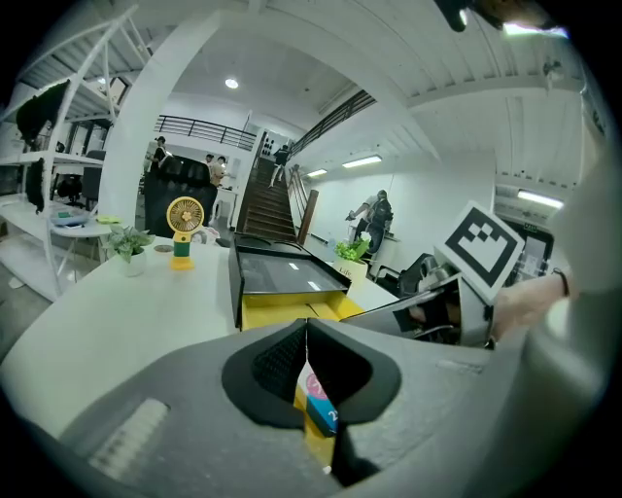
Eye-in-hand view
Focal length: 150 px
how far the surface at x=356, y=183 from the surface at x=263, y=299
4.22m
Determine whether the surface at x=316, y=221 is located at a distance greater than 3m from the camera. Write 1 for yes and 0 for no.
1
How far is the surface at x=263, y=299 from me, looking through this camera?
0.23m
